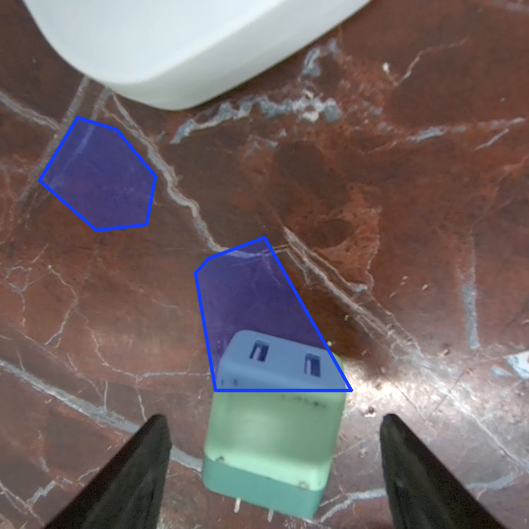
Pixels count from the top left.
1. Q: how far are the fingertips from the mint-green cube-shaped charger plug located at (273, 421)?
5 millimeters
